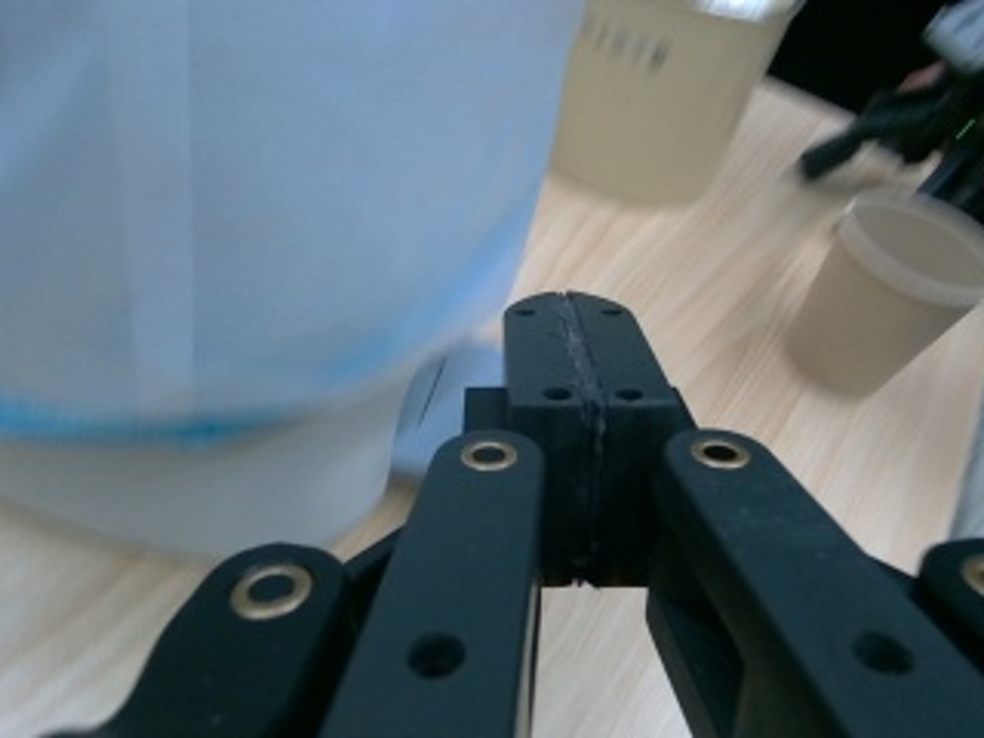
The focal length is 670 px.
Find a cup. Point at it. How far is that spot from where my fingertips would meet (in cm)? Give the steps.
Where the fingertips would meet: at (546, 340), depth ≈ 10.8 cm
Cup: at (871, 284), depth ≈ 29.7 cm
Ahead = object depth - fingertip depth = 29.7 - 10.8 = 18.9 cm
Right of the fingertips ≈ 15.4 cm
Down from the fingertips ≈ -3.3 cm
Total distance = √(ahead² + right² + down²) = √(18.9² + 15.4² + (-3.3)²) = 24.6 cm
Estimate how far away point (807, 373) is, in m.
0.35
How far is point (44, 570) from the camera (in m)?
0.22
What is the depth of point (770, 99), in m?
0.59
